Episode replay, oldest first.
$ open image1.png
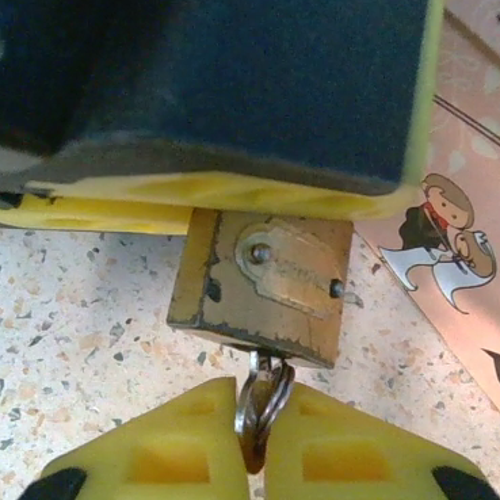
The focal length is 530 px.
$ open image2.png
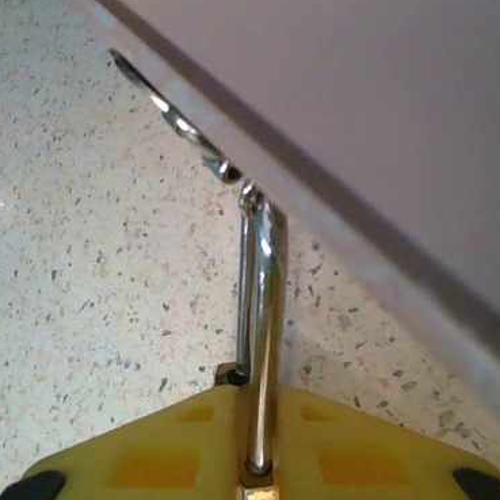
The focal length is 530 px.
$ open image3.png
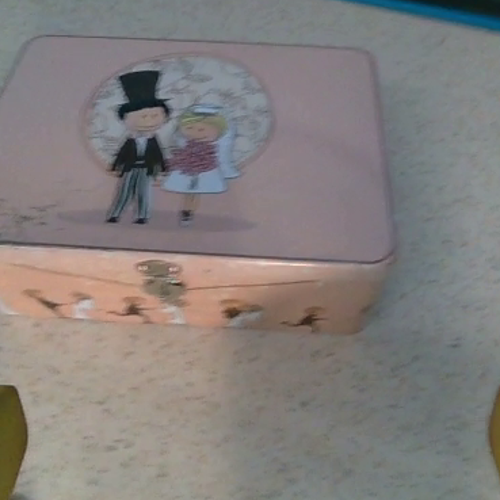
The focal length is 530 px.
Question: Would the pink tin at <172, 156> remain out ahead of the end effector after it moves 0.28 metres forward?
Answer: No.

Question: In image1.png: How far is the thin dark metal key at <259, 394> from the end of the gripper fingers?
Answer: 0.013 metres.

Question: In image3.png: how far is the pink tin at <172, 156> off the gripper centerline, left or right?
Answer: 0.046 metres to the left.

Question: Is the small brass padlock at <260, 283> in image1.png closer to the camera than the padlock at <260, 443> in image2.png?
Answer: Yes.

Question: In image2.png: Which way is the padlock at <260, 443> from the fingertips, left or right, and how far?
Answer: 0.001 metres to the right.

